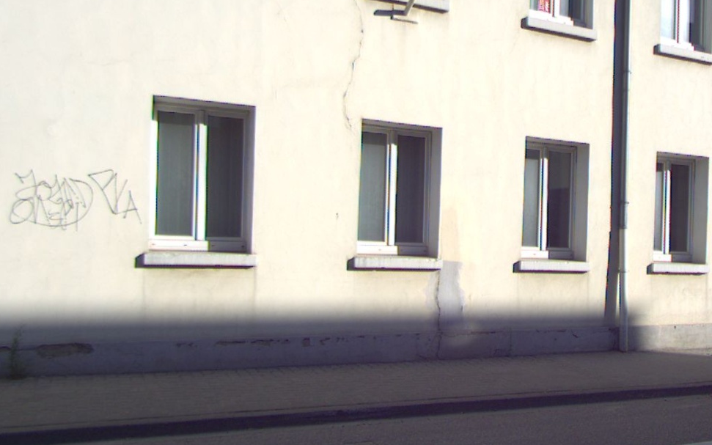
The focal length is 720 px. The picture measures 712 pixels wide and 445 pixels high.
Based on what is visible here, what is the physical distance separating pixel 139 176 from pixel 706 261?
784cm

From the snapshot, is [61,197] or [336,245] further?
[336,245]

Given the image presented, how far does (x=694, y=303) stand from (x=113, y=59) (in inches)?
323

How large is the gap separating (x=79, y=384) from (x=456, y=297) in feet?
13.7

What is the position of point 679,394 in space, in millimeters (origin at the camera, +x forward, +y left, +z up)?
(7474, -3560, -1826)

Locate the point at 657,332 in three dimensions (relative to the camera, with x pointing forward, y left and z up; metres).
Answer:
(9.77, -4.31, -1.51)

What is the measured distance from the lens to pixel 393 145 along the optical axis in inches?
356

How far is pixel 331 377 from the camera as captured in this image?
799 centimetres

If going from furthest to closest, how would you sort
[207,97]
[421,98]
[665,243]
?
[665,243] > [421,98] > [207,97]

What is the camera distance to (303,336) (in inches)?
322

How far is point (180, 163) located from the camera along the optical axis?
8.22 meters

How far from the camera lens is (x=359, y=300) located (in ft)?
27.7

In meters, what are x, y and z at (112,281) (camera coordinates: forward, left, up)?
(7.63, 2.37, -0.57)

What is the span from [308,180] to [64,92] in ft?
8.11

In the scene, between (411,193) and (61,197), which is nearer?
(61,197)

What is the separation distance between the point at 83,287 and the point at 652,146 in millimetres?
7418

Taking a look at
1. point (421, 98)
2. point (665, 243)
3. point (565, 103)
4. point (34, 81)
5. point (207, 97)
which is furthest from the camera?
point (665, 243)

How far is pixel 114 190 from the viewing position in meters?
7.64

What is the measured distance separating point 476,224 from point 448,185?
605mm

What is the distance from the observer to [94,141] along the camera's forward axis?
24.9ft

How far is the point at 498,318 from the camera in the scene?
901 cm

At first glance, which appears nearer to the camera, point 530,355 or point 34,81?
point 34,81

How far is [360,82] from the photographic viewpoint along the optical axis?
8425 mm
